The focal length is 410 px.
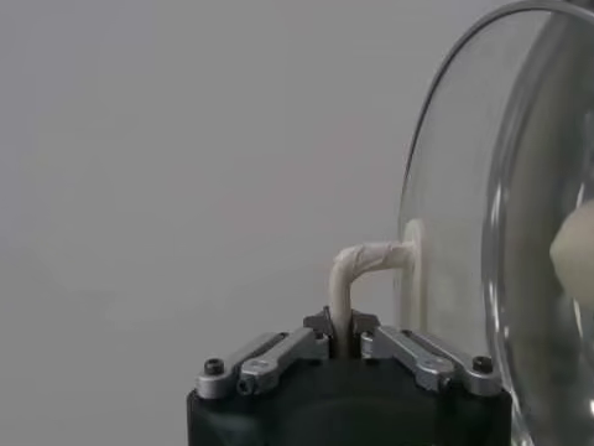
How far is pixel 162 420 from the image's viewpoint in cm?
49.9

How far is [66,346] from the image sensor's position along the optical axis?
19.91 inches

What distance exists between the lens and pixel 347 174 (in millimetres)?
501

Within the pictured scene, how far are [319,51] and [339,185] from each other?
16.4 centimetres

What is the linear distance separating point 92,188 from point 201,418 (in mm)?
433

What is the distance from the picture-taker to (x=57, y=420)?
0.50 metres

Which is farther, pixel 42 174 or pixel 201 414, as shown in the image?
pixel 42 174

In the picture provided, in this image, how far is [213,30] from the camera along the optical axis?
19.50 inches

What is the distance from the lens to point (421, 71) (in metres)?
0.49

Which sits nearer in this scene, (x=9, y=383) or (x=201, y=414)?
(x=201, y=414)

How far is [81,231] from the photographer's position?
1.652 feet

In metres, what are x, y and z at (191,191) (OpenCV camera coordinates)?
(-0.129, -0.038, 0.504)

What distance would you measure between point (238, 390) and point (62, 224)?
44.4cm

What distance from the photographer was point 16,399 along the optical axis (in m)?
0.51

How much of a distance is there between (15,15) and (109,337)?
15.72 inches

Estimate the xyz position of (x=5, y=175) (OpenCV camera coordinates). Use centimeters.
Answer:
(-35.4, -5.8, 50.8)

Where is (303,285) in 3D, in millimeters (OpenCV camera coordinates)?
(9, 77, 501)

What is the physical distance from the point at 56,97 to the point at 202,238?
24.1 cm

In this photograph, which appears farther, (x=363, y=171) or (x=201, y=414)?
(x=363, y=171)

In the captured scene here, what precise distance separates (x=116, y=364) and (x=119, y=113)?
30.3 cm

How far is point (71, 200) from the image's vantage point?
50.2 cm
